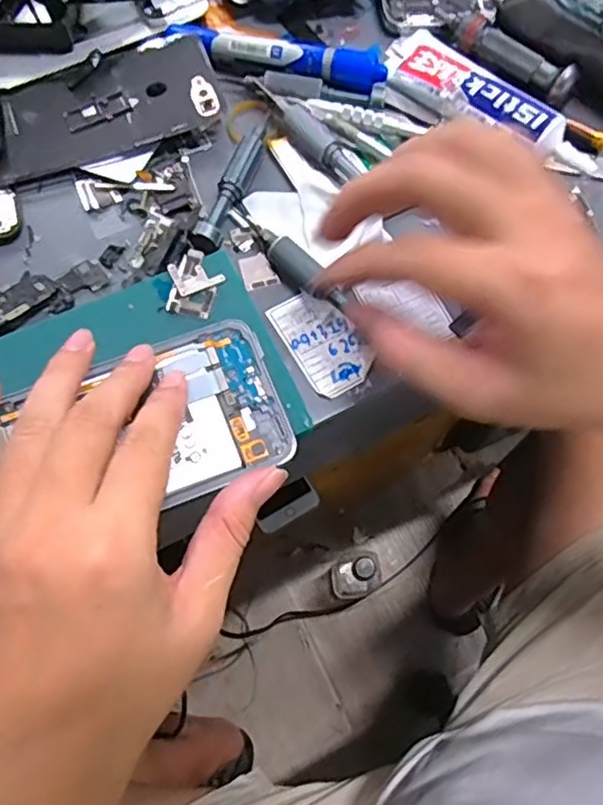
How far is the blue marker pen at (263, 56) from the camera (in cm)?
37.1
